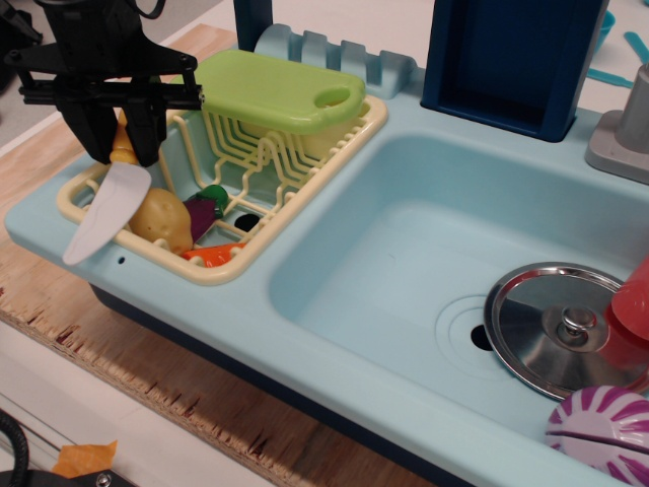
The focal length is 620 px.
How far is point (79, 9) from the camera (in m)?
0.293
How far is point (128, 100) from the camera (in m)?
0.334
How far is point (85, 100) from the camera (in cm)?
34.2
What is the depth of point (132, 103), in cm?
33.1
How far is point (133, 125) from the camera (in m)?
0.342
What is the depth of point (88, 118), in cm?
34.7
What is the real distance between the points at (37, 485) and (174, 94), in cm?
20.2
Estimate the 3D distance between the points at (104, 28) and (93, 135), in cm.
7.3
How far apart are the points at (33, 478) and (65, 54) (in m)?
0.203
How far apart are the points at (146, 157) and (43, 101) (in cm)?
6.3
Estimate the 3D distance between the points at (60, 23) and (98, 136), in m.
0.076
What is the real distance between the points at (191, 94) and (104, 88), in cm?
4.9
